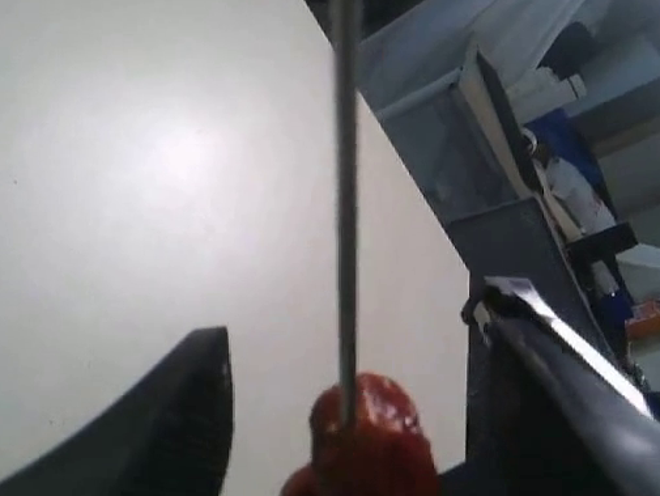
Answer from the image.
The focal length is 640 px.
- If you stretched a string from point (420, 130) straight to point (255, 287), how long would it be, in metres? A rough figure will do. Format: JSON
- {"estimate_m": 1.6}
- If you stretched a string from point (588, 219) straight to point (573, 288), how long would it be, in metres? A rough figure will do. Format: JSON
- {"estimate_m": 0.6}
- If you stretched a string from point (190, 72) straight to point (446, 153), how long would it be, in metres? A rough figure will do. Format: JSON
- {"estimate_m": 1.5}
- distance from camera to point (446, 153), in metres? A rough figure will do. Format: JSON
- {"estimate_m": 1.9}
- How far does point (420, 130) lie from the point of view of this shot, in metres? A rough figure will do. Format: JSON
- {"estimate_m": 2.0}
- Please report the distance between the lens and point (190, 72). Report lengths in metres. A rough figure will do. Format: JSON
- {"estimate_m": 0.5}
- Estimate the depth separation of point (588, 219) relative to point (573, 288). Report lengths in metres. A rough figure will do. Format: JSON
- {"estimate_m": 0.5}
